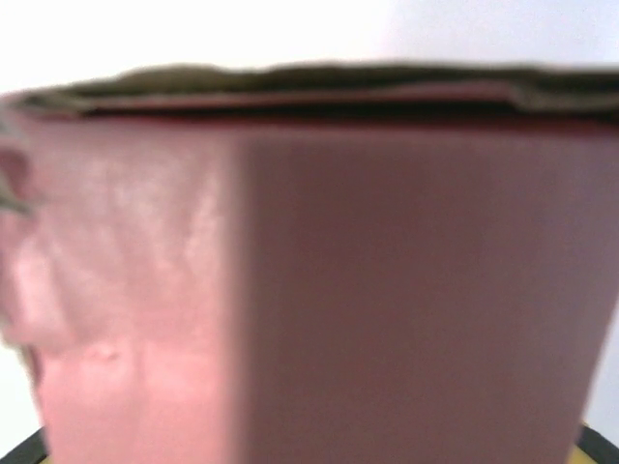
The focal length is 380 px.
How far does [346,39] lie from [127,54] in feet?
0.211

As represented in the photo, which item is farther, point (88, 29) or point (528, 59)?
point (528, 59)

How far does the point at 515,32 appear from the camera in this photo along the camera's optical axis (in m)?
0.123

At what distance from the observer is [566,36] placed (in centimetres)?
12.7

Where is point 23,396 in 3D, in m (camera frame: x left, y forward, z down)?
(0.105, 0.136, 0.060)

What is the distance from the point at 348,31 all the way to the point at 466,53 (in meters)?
0.041

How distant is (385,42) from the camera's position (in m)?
0.117

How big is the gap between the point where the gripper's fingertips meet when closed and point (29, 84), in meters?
0.111

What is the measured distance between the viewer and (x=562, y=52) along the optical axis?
129 millimetres

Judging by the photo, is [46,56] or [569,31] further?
[569,31]

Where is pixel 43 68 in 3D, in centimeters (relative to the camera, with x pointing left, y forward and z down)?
(7.4, 10.4, -4.5)

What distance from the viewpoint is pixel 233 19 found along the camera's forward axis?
10.8cm

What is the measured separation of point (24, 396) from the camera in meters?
0.136

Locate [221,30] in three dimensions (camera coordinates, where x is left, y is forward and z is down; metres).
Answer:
(0.026, 0.108, -0.058)

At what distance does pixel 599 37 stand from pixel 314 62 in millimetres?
100

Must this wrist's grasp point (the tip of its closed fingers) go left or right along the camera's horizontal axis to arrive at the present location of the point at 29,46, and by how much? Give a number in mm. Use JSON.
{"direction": "left", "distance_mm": 78}

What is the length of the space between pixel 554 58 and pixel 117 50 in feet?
0.462

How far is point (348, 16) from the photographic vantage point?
11.3 centimetres

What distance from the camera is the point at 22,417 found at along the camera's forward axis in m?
0.139

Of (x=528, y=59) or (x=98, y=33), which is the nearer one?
(x=98, y=33)

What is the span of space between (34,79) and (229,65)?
5.4 cm

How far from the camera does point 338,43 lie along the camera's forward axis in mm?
115

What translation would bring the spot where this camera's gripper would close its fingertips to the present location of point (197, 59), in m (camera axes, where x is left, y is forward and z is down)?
(0.034, 0.016, -0.086)
